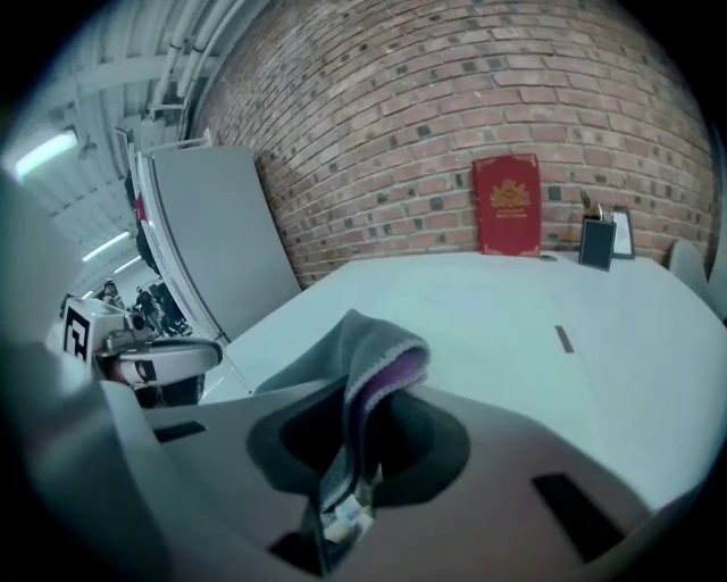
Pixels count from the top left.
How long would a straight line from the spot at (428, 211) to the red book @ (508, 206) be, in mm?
about 246 mm

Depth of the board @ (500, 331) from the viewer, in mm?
about 216 mm

